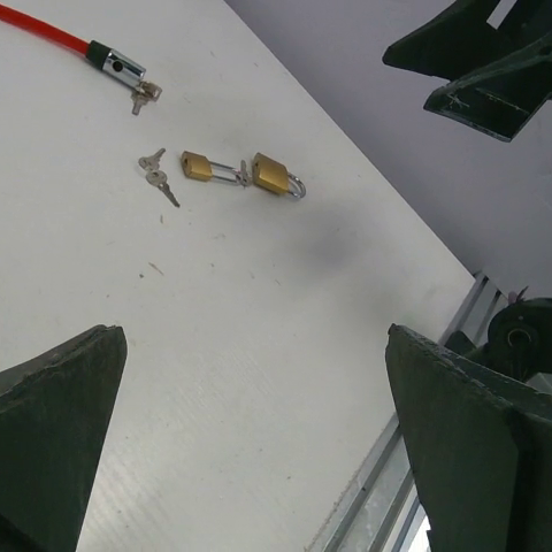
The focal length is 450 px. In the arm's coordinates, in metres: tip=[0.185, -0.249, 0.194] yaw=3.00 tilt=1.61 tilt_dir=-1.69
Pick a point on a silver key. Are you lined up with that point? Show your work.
Silver key: at (155, 177)
Spot straight below the gripper: (93, 481)
Gap right in the picture ~ -0.013 m, after correcting for the viewing angle (in raw pixels, the point is right of the landing spot)
Gap up in the picture ~ 0.274 m
Picture right, in the arm's axes = (cos(yaw), sin(yaw)) = (cos(3.00), sin(3.00)) = (-0.990, 0.141)
Picture up, in the arm's axes = (-sin(yaw), cos(yaw)) = (-0.141, -0.990)
Move = gap right * picture right + gap up * picture up = -0.013 * (-0.990, 0.141) + 0.274 * (-0.141, -0.990) = (-0.026, -0.273) m
New position = tip + move = (0.185, -0.249) + (-0.026, -0.273) = (0.159, -0.522) m
Length of the move = sqrt((-0.026)**2 + (-0.273)**2) = 0.274 m
Lined up (within 0.02 m)? 0.274 >= 0.02, so no
